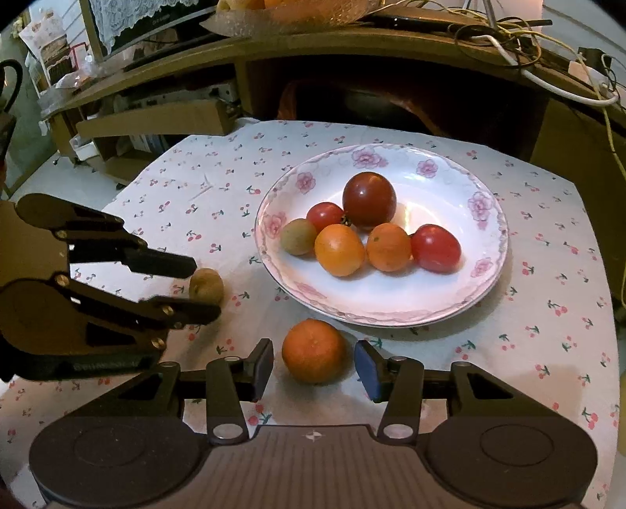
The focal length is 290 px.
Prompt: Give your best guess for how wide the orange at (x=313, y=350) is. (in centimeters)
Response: I'd estimate 3.4 cm.

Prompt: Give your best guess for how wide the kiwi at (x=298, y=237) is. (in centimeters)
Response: I'd estimate 2.5 cm.

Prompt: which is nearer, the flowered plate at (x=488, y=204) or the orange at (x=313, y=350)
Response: The orange is in front.

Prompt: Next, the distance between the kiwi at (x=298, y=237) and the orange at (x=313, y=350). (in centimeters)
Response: 8.1 cm

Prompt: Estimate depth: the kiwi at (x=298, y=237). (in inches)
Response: 7.5 in, roughly.

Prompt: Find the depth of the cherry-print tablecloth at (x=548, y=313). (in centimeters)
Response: Roughly 16.1 cm.

